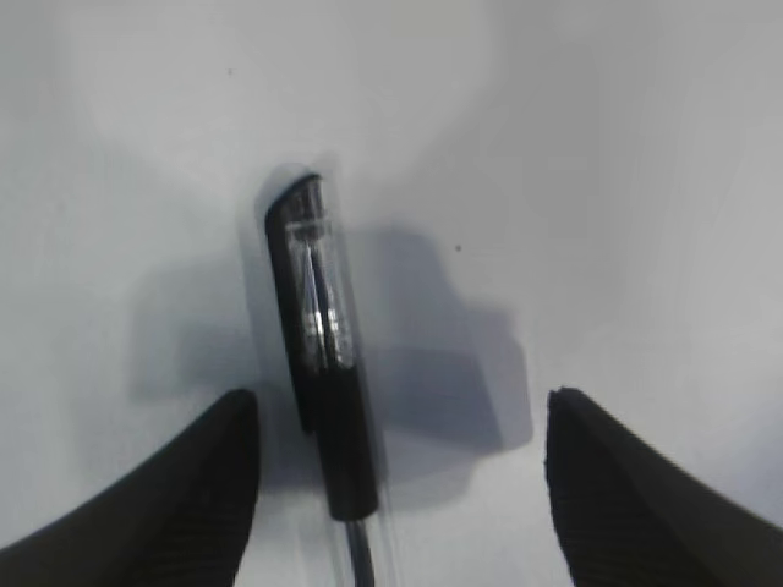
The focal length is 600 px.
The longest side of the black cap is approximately 2.6 inches.
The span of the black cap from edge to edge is 0.5 inches.
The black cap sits 4.5 inches from the camera.
